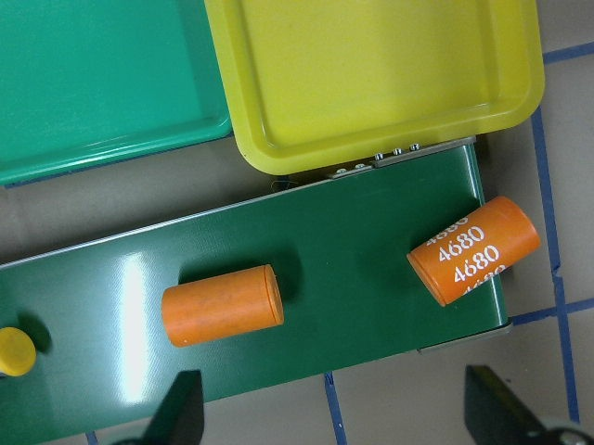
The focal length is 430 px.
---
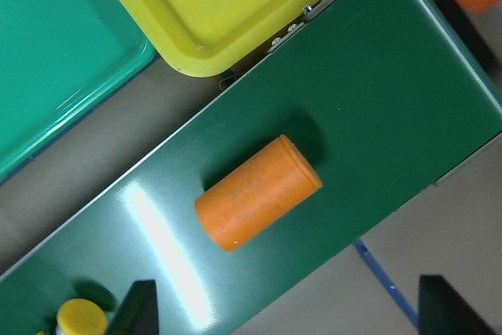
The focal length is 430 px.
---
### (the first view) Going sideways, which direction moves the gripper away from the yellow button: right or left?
right

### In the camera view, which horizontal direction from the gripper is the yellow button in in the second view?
left

